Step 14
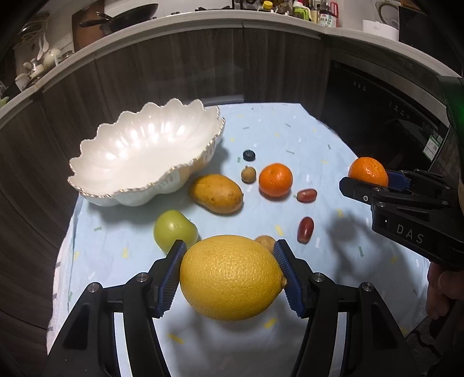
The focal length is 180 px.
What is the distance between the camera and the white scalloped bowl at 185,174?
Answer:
20.7 cm.
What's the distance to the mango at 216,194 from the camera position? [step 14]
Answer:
21.1 cm.
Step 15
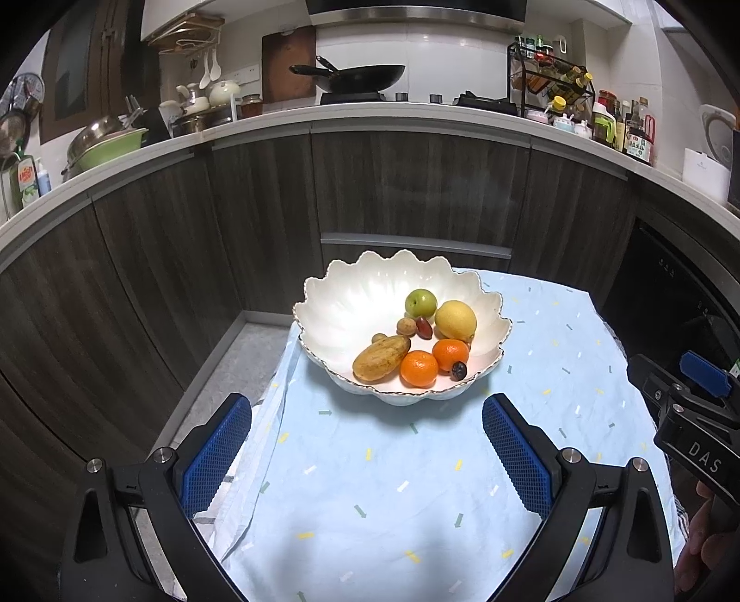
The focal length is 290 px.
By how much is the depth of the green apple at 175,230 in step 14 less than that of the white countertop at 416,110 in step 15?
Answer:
38.2 cm.
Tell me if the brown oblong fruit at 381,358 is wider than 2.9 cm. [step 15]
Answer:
Yes.
